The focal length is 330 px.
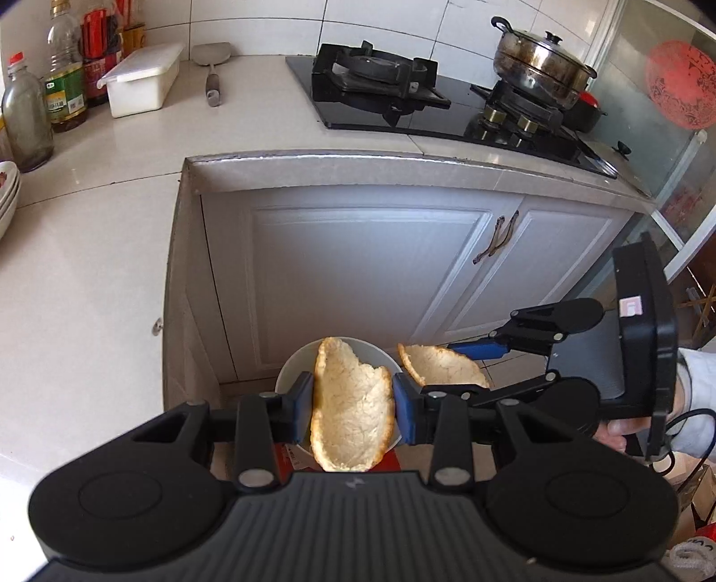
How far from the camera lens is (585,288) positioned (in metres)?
1.184

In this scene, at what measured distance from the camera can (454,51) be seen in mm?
734

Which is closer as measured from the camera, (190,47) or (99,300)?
(99,300)

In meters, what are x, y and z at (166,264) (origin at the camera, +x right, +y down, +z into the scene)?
(-0.141, -0.028, 0.222)

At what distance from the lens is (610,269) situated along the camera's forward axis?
1087 millimetres

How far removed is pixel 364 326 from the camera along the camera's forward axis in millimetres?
832

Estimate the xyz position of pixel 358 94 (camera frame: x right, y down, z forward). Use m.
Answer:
(0.007, -0.347, 0.486)

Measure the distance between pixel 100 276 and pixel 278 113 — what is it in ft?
1.093

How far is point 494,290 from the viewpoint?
896mm

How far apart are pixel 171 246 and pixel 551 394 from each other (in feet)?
0.951

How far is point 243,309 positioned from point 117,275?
1.457ft

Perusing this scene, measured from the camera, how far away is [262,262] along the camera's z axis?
0.557 metres

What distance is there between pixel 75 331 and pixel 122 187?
0.168 metres

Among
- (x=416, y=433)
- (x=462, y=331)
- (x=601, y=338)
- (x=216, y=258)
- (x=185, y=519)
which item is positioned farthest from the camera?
(x=462, y=331)

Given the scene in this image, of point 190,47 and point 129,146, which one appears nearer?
point 129,146

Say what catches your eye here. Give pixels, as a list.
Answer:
- floor bin (291,372)

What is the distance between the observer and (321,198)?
1.561 ft

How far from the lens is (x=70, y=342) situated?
166 millimetres
